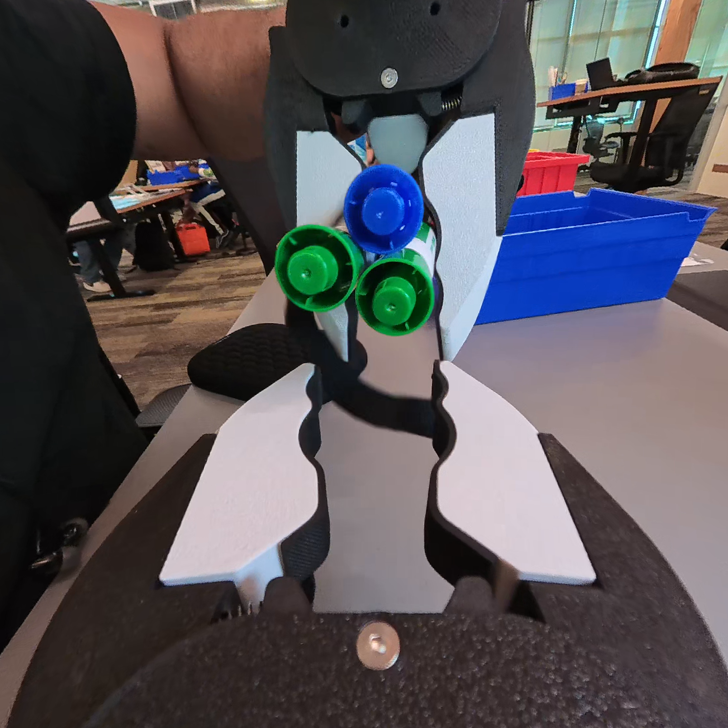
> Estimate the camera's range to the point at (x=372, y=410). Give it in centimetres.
16.2
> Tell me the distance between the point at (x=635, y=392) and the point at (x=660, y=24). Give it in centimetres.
761.8
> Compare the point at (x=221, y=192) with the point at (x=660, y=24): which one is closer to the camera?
point at (x=221, y=192)
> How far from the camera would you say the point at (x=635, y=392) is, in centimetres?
29.6
